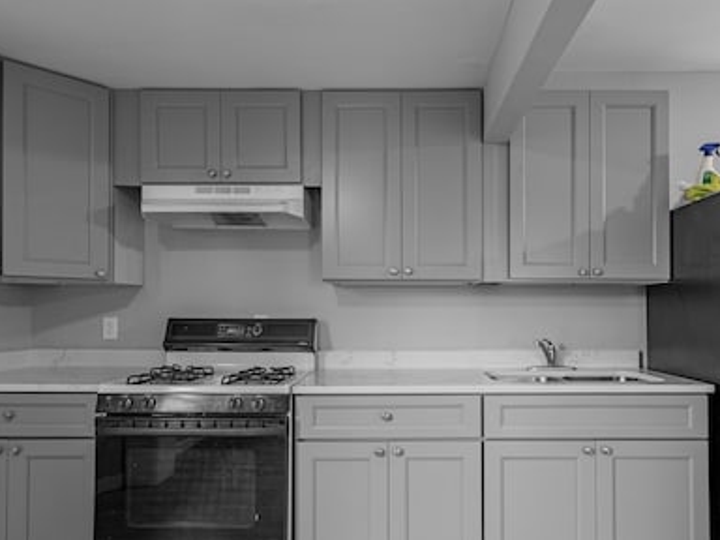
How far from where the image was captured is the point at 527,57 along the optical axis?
2.43m

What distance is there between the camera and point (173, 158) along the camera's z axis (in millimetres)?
3496

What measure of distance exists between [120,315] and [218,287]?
1.67 ft

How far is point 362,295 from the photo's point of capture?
3.76m

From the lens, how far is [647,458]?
296cm

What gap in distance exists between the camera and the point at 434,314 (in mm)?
3740

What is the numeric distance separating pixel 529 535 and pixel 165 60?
247 centimetres

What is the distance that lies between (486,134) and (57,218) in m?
1.94

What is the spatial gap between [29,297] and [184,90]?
52.0 inches

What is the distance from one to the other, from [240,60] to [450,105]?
0.97 meters

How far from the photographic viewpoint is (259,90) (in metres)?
3.53

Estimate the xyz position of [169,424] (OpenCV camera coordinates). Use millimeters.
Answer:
(-748, 610, 2930)

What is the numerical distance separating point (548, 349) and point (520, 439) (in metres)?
0.74

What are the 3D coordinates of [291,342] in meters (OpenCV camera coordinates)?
(-0.33, 0.35, 3.62)

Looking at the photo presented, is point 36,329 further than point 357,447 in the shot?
Yes

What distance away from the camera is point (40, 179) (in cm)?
332

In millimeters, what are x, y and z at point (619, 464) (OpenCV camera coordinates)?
(1044, 780, 2964)

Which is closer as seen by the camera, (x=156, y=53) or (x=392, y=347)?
(x=156, y=53)

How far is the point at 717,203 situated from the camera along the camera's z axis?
294cm

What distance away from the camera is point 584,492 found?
2960 mm
